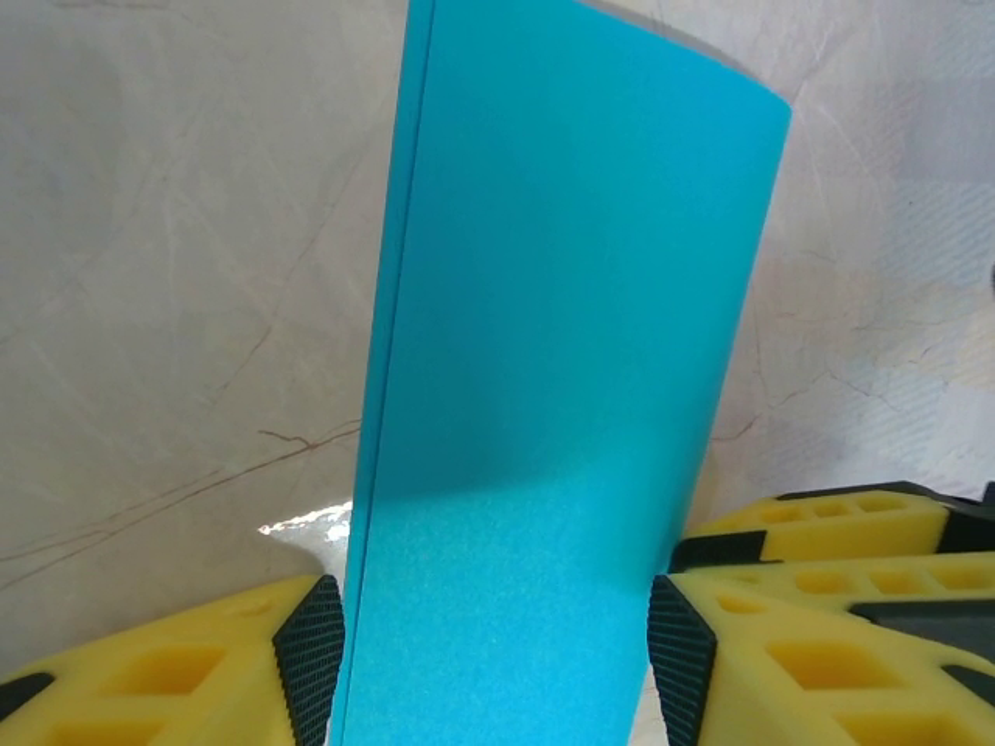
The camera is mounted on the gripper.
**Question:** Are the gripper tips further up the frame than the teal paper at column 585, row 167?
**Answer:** No.

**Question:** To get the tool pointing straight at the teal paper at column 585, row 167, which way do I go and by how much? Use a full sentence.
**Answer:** To point right at the teal paper at column 585, row 167, I need to shift 0.015 m to the right and 0.059 m up.

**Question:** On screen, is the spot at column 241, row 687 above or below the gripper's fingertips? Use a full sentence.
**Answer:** The spot at column 241, row 687 appears below the gripper's fingertips in the shot.

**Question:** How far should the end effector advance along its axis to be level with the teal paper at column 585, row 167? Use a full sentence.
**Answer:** The fingertips would draw even with the teal paper at column 585, row 167 after a forward move of 0.038 m.

